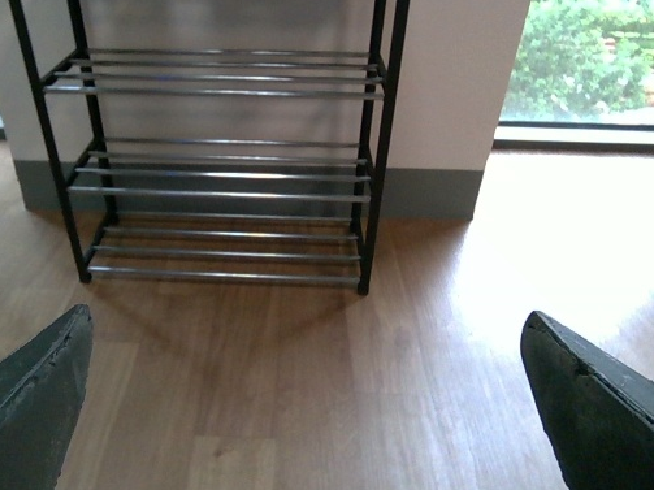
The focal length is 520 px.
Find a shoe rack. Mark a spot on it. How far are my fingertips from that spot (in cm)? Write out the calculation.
Where the fingertips would meet: at (306, 323), depth ≈ 10.0 cm
Shoe rack: at (321, 213), depth ≈ 106.1 cm
Ahead = object depth - fingertip depth = 106.1 - 10.0 = 96.1 cm
Right of the fingertips ≈ 10.7 cm
Down from the fingertips ≈ -1.0 cm
Straight-line distance = √(ahead² + right² + down²) = √(96.1² + 10.7² + (-1.0)²) = 96.7 cm
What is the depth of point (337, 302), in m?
0.848
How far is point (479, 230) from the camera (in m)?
1.020
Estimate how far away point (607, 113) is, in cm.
140.1
